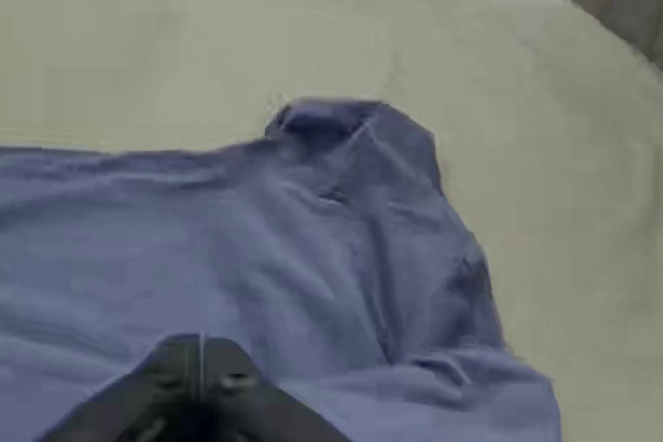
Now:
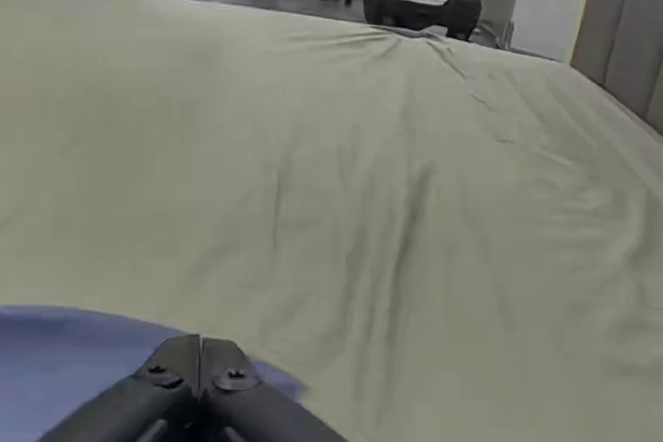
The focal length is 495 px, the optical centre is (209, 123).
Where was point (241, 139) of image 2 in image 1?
[215, 116]
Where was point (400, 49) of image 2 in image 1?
[386, 0]
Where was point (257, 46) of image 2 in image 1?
[237, 7]
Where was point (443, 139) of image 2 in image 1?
[436, 97]
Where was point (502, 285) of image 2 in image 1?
[495, 267]
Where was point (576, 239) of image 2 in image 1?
[579, 205]
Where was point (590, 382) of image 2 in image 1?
[588, 376]
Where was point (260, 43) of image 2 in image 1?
[240, 3]
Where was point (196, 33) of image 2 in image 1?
out of view
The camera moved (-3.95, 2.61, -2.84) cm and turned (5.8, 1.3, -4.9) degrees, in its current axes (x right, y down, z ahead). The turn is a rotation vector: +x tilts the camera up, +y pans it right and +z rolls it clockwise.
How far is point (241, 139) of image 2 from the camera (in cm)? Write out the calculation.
Same point in image 1: (215, 116)
Lens distortion: small
Corrected for the turn = (215, 116) rotated by (-5.8, -1.3, 4.9) degrees = (202, 166)
Shift in x = 202 - 241 = -39 px
Pixels from centre = 202 - 209 = -7 px
Depth = (focal length * move right - pixels from centre * move ahead) / shift = (495 * (-3.95) - (-7) * (-2.84)) / (-39) = (-1955.25 - 19.88) / (-39) = -1975.13 / (-39) = 50.6 cm
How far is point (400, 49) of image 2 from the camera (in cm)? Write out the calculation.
Same point in image 1: (386, 0)
Lens distortion: too large to triangulate
Depth: about 89.3 cm
